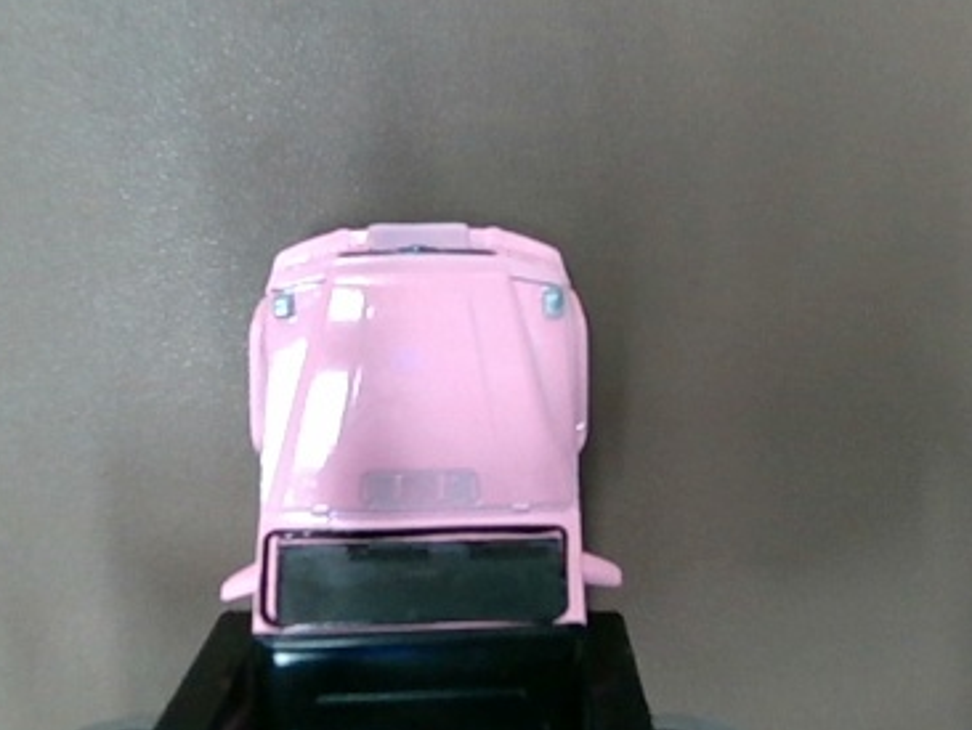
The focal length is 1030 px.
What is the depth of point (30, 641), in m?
0.176
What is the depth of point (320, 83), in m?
0.173
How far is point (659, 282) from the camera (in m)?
0.179
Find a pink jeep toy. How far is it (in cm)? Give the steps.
Position in the image: (418, 349)
Opposite edges: (408, 227), (422, 625)
Span in the image = √((422 - 408)² + (625 - 227)²) = 398 px
True span ≈ 5.7 cm
Distance = focal length · true span / span in the image = 1030 · 5.7 / 398 = 14.8 cm
